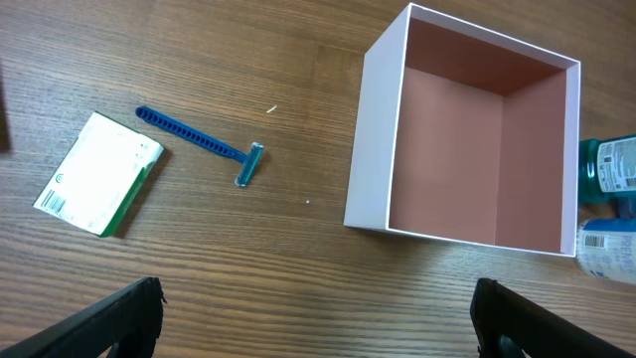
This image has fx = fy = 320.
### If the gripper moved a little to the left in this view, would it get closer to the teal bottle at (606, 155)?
no

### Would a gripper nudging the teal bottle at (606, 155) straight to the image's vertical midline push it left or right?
left

